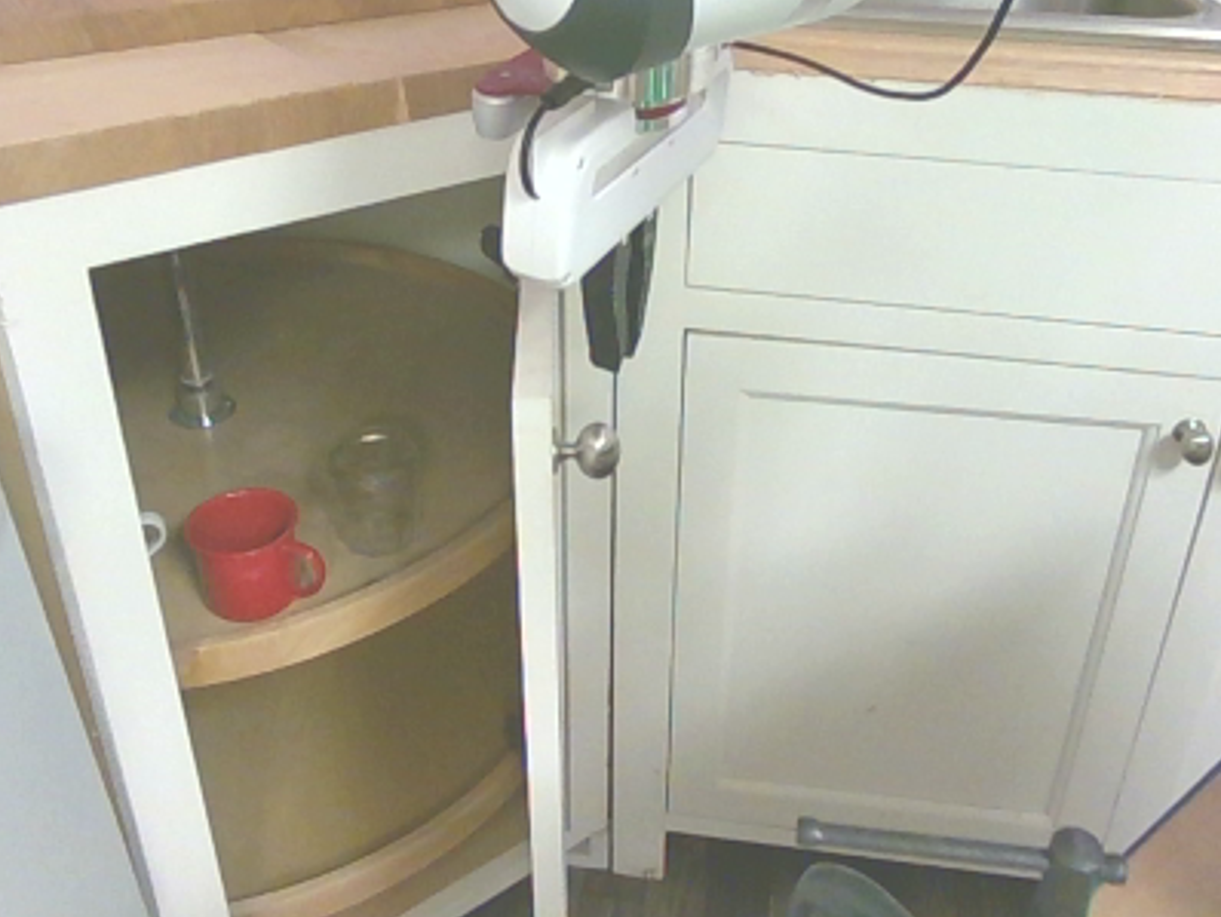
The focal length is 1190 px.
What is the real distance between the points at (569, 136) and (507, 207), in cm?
4.5
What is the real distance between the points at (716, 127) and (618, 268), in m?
0.12
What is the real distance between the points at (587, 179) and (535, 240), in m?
0.04
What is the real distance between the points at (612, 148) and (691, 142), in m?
0.10
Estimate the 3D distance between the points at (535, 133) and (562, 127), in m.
0.02
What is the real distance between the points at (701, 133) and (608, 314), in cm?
11.7
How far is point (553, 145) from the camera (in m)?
0.54
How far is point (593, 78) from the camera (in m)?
0.45
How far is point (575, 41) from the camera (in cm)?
42.9
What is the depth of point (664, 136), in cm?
63.1
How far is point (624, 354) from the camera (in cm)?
68.1
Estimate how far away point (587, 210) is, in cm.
56.9
